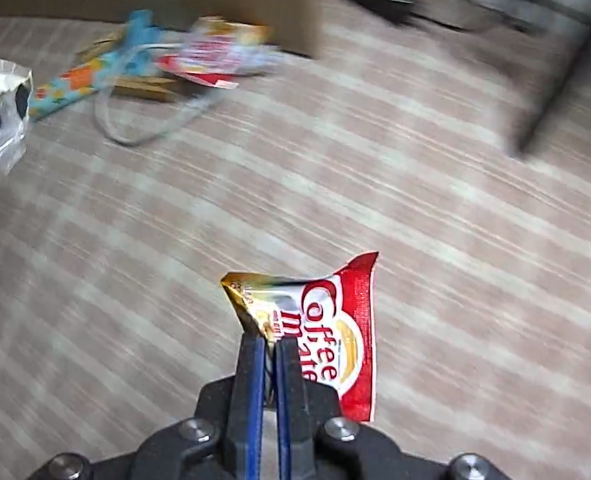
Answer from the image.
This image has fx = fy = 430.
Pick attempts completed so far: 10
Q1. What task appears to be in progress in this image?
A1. Handling a small packet

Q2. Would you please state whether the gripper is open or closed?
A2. The gripper appears to be closed, with its fingers close together.

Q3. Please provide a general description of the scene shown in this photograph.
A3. A dark gripper with two slender fingers is positioned at a red, white and gold coffee packet above a beige surface with a pale checked pattern. In the blurred background there are a blue item with orange markings, a red and pink packet and a looped pale cable. Part of a crumpled, shiny wrapper is visible at the left edge, and a dark, narrow object is at the upper right.

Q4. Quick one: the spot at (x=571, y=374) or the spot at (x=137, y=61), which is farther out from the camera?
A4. The spot at (x=137, y=61).

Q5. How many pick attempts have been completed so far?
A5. 10 pick attempts

